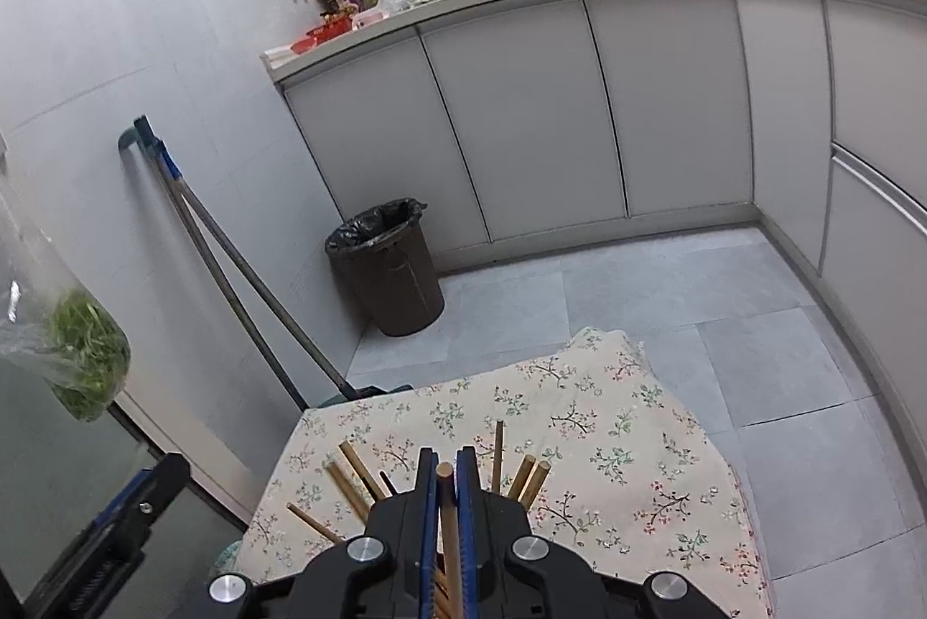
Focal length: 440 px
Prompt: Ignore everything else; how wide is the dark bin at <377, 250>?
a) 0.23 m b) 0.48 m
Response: a) 0.23 m

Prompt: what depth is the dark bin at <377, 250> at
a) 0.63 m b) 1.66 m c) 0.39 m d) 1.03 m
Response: d) 1.03 m

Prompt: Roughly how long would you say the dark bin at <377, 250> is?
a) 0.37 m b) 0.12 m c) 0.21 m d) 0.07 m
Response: a) 0.37 m

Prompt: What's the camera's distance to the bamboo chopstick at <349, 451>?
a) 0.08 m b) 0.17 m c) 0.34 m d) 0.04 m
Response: c) 0.34 m

